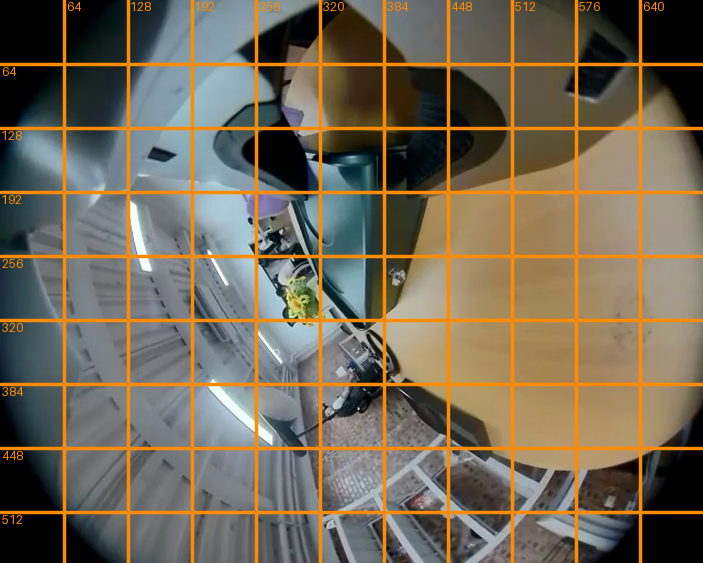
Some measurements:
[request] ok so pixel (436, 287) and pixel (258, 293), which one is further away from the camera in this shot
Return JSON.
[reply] {"value": "pixel (258, 293)"}
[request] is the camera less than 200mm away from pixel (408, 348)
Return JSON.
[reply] {"value": false}
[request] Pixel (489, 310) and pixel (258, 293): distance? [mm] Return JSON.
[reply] {"value_mm": 5443}
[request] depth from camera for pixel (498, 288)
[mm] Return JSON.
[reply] {"value_mm": 120}
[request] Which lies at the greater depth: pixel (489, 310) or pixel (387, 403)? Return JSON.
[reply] {"value": "pixel (387, 403)"}
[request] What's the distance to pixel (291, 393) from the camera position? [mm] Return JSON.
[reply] {"value_mm": 3776}
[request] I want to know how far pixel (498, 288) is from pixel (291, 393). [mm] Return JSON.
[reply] {"value_mm": 4958}
